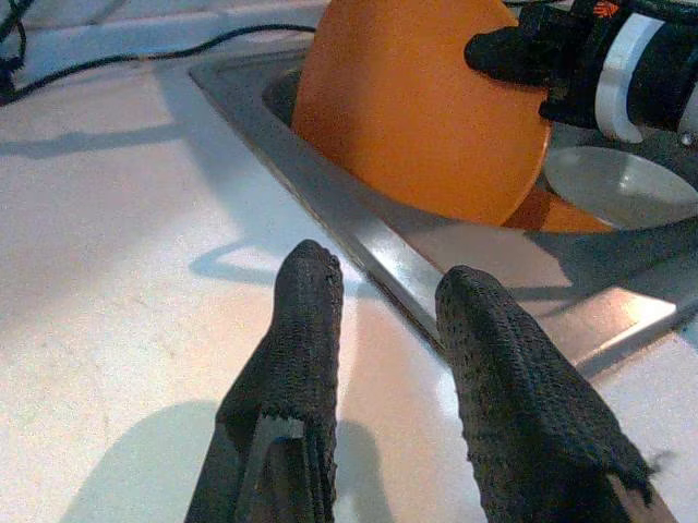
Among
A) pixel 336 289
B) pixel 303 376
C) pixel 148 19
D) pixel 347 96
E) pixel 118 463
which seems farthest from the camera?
pixel 148 19

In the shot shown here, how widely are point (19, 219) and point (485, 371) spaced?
0.232 m

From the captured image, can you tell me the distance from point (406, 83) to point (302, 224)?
0.511ft

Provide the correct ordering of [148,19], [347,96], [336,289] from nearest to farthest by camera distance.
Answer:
[336,289]
[347,96]
[148,19]

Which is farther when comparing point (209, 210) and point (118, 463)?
point (209, 210)

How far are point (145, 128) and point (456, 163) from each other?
20.6 centimetres

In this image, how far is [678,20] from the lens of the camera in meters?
0.183

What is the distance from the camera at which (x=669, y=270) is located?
17.0cm

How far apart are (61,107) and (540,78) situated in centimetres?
32.2

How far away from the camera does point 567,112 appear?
8.70 inches

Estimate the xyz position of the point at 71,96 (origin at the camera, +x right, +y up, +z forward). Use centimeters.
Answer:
(-21.3, 13.1, 33.4)

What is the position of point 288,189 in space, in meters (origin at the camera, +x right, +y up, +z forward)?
(-0.032, 0.040, 0.226)

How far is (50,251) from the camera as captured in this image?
192 millimetres

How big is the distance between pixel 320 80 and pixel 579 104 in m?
0.203

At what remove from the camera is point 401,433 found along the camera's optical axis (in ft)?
0.416

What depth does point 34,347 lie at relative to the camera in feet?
0.499

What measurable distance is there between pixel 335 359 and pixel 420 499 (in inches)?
2.52

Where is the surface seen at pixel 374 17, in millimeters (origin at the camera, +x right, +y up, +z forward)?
(17, 175, 306)

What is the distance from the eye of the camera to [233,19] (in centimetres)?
44.3

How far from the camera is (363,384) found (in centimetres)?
13.9

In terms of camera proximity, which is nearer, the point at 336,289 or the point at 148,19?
the point at 336,289

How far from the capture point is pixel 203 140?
277 millimetres

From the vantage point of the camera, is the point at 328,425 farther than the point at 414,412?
No
